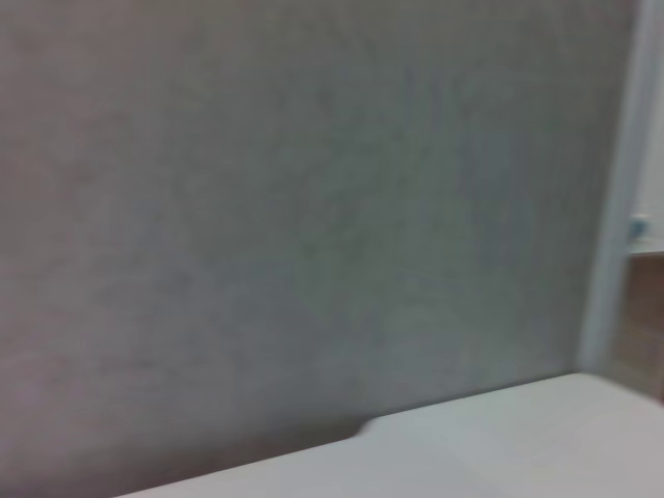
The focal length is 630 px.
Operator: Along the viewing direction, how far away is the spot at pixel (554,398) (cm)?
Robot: about 81 cm
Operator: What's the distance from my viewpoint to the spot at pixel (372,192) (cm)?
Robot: about 62 cm
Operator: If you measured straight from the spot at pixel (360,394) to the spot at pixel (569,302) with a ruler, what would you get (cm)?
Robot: about 33 cm
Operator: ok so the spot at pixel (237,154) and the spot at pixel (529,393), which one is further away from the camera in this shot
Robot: the spot at pixel (529,393)
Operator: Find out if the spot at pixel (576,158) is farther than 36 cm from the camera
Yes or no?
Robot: yes
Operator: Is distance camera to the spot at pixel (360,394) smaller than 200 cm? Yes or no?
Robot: yes
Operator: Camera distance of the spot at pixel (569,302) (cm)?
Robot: about 83 cm
